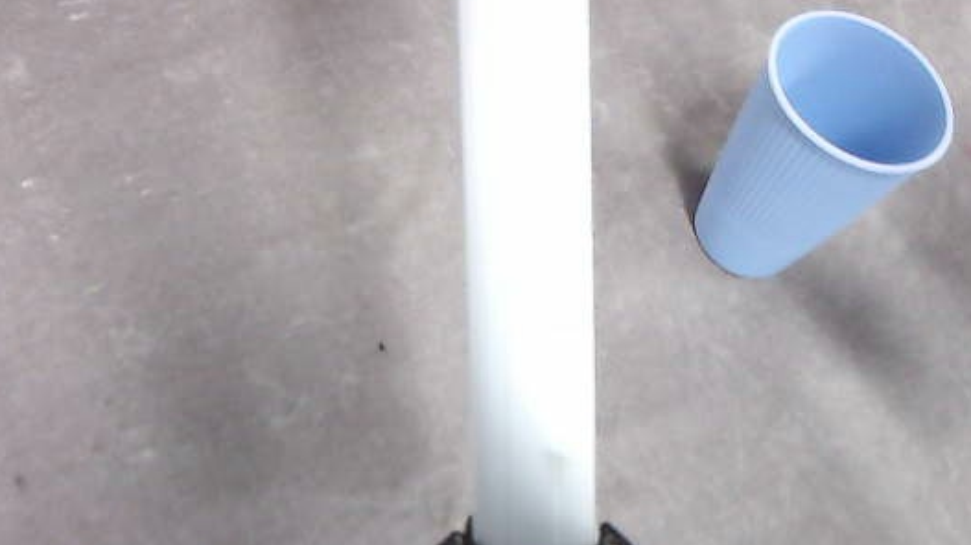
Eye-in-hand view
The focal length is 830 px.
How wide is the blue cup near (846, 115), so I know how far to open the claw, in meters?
0.073 m

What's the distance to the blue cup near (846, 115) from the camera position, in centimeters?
39.3 cm

